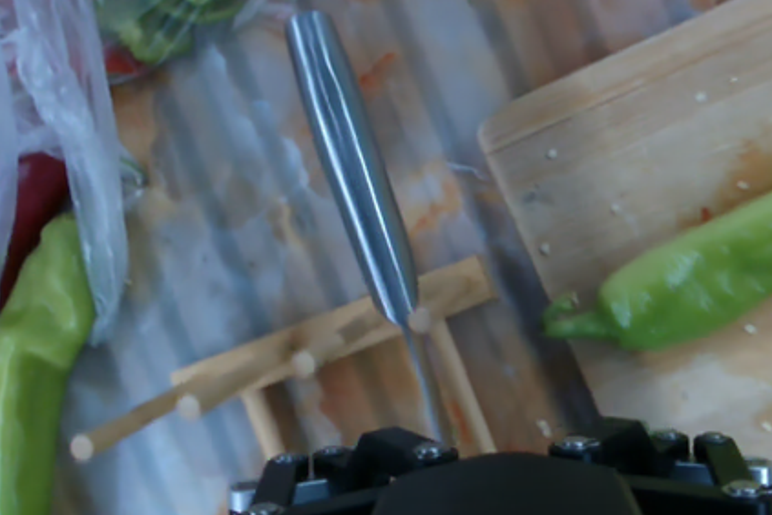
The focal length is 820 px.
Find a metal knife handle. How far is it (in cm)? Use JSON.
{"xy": [331, 94], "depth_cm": 29.5}
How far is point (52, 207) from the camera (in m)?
0.392
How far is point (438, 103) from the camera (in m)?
0.390
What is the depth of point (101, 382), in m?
0.411
